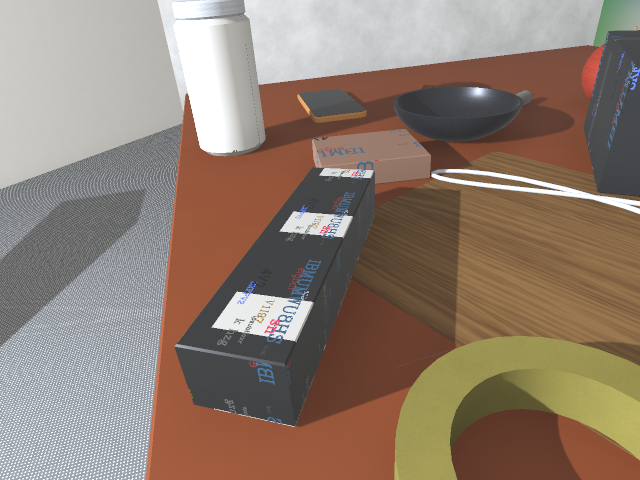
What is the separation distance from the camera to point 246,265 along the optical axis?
0.707 ft

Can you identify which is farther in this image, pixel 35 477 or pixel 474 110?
pixel 35 477

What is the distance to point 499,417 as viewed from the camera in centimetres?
17.6

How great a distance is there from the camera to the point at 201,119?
0.44 meters

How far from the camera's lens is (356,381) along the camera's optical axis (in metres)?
0.20

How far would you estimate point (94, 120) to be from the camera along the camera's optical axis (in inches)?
128.35

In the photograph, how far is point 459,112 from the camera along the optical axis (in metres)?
0.51

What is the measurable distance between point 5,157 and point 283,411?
134.50 inches

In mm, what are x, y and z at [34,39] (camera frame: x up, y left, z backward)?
(1305, 1858, -2810)

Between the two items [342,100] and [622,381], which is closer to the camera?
[622,381]

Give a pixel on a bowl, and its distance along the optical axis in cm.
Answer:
(457, 107), 51.0 cm

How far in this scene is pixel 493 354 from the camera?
173 mm

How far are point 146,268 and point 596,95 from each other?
185.5 cm

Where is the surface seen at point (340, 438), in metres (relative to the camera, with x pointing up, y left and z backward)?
(-0.079, -0.008, -0.173)

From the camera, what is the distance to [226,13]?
1.296ft

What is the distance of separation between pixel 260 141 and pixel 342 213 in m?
0.24

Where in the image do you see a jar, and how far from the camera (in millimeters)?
(220, 74), 414 millimeters

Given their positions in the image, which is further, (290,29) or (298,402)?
(290,29)

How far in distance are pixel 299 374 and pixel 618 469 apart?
0.12 m
